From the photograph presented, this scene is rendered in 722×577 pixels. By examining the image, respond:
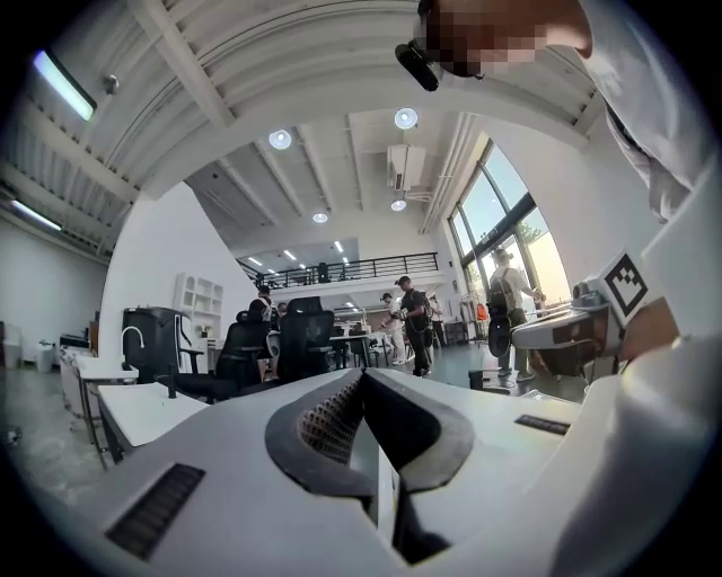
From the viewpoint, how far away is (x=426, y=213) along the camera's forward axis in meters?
5.76

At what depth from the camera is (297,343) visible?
128.7 cm

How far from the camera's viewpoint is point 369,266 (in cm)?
653.9

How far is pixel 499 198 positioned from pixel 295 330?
453.5 centimetres

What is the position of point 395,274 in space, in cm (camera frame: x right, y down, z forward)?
(135.2, -45.0, 624.8)

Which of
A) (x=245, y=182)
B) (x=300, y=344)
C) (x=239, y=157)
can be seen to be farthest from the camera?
(x=245, y=182)

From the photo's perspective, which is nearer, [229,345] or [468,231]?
[229,345]

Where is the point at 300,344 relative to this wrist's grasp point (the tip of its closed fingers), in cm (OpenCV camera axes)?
(-47.3, 40.9, 117.1)

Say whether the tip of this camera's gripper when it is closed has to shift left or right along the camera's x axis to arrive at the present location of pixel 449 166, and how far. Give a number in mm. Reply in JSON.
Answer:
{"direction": "right", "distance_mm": 2387}

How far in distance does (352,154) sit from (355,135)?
676mm

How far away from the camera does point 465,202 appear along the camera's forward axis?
439.7 centimetres

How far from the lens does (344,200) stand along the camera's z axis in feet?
20.93

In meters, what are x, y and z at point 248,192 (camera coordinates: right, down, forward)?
(-3.862, -3.315, 4.912)

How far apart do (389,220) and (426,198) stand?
1.77 metres

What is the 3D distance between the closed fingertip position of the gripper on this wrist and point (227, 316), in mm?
4090

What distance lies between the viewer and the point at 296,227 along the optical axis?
691.2 centimetres

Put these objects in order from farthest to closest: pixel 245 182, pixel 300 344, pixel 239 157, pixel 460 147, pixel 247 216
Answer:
pixel 247 216 → pixel 245 182 → pixel 239 157 → pixel 460 147 → pixel 300 344

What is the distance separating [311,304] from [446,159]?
190.13 inches

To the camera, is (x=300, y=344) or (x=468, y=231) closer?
(x=300, y=344)

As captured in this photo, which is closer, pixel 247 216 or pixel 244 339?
pixel 244 339

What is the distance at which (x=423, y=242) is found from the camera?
6.56 m

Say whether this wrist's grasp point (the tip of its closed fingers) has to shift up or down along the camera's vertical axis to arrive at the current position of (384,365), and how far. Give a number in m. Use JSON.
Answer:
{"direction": "down", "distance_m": 1.588}

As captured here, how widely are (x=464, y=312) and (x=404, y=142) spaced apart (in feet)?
17.58

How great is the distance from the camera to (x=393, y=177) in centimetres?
442.6

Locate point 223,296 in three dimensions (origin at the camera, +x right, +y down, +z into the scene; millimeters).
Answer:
(-2860, 224, 3057)

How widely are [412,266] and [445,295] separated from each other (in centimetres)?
169.7

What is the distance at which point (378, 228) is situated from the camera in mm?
6730
